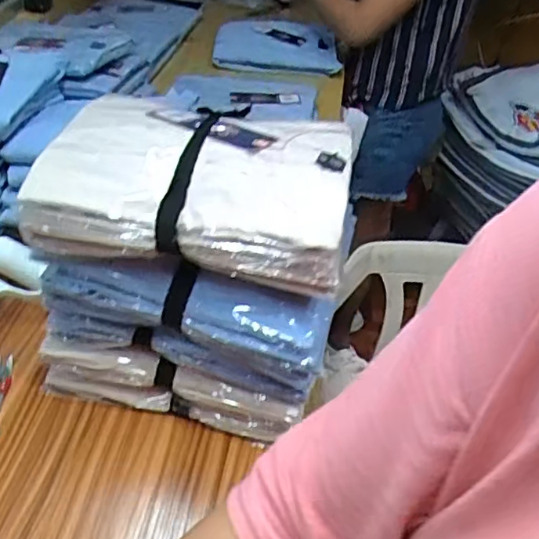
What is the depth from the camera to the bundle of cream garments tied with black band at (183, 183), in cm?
50.8
